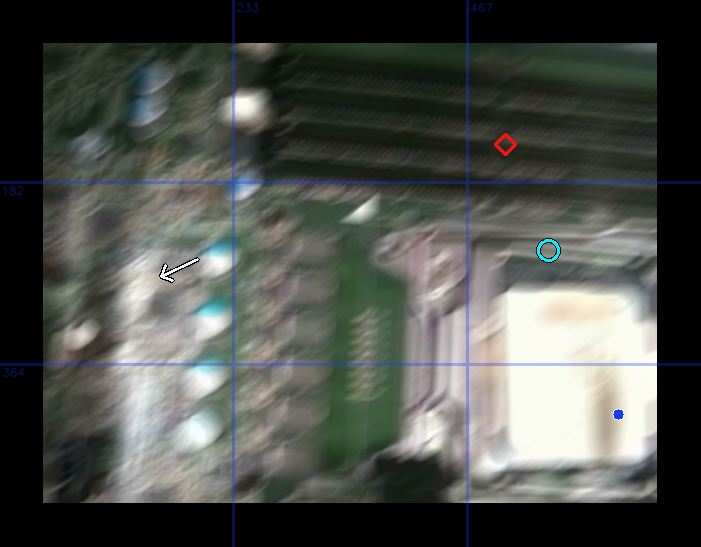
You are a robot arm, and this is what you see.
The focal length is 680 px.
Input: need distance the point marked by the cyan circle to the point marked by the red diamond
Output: Best guess: 0.032m.
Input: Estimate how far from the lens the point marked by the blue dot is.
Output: It's 0.172m away.
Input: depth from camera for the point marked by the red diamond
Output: I'd say 0.187m.
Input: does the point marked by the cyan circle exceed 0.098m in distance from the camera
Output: Yes.
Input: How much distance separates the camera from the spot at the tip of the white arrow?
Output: Estimated at 0.178m.
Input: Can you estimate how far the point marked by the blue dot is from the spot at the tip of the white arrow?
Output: I'd say 0.122m.
